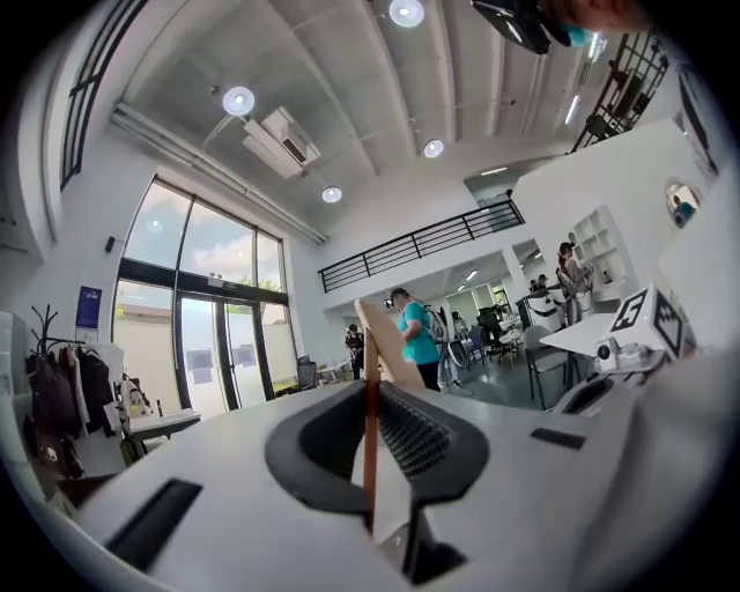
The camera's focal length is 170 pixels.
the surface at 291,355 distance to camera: 4.02 m
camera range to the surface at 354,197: 5.71 m
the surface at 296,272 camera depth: 4.75 m
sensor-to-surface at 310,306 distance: 4.87 m
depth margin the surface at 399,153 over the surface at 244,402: 2.25 m
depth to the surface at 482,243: 4.06 m
